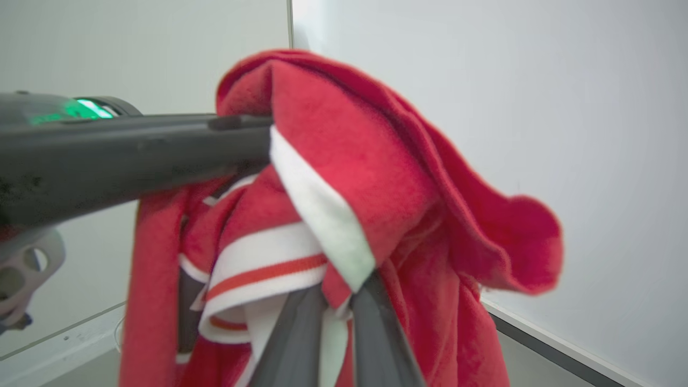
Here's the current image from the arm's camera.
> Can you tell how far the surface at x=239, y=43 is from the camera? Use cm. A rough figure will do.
About 72 centimetres from the camera.
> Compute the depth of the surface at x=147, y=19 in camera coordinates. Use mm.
About 524 millimetres.
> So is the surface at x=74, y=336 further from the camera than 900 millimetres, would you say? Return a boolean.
False
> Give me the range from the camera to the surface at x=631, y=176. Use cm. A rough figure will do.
40 centimetres or so.
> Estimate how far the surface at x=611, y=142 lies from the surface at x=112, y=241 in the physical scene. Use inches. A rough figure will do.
My estimate is 37 inches.
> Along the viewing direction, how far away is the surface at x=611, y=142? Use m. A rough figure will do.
The surface at x=611, y=142 sits about 0.41 metres away.
